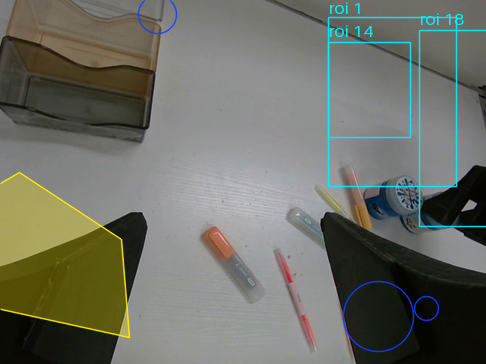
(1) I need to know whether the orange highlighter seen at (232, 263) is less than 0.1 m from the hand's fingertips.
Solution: No.
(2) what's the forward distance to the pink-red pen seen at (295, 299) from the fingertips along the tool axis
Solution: 0.059 m.
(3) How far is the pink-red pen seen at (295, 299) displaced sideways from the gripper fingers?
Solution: 0.077 m to the right.
